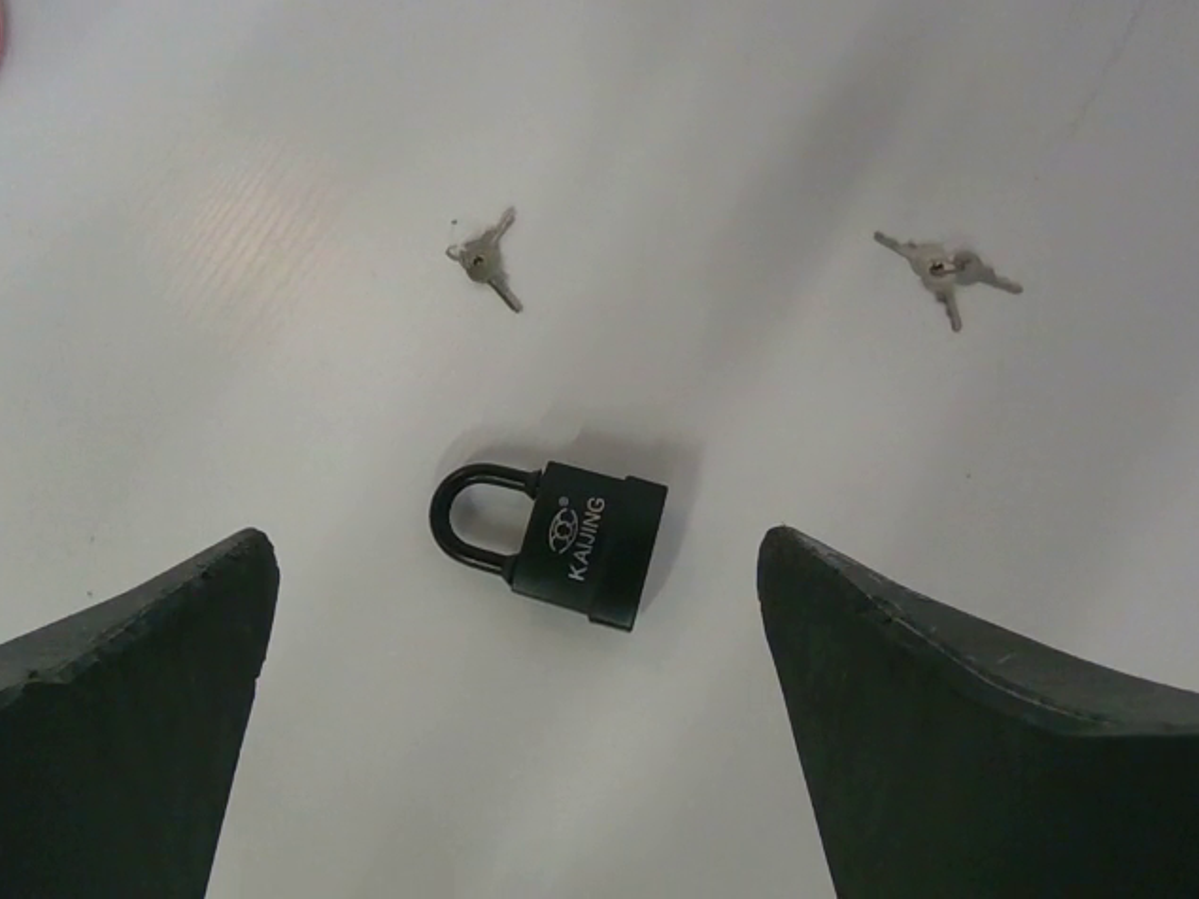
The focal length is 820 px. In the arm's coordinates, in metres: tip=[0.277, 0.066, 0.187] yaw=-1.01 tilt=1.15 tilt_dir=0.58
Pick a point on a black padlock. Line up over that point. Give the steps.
Black padlock: pixel (578, 567)
Spot straight below the gripper: (540, 610)
Offset right in the picture: about 0.015 m
Offset up in the picture: about 0.014 m
Picture right, in the arm's axes = (cos(yaw), sin(yaw)) = (cos(-1.01), sin(-1.01)) = (0.532, -0.847)
Picture up, in the arm's axes = (-sin(yaw), cos(yaw)) = (0.847, 0.532)
Move = offset right * picture right + offset up * picture up = 0.015 * (0.532, -0.847) + 0.014 * (0.847, 0.532) = (0.020, -0.005) m
New position = tip + move = (0.277, 0.066) + (0.020, -0.005) = (0.297, 0.061) m
Length of the move = sqrt(0.020^2 + (-0.005)^2) = 0.021 m
Lined up before the move (within 0.02 m)? 0.021 >= 0.02, so no
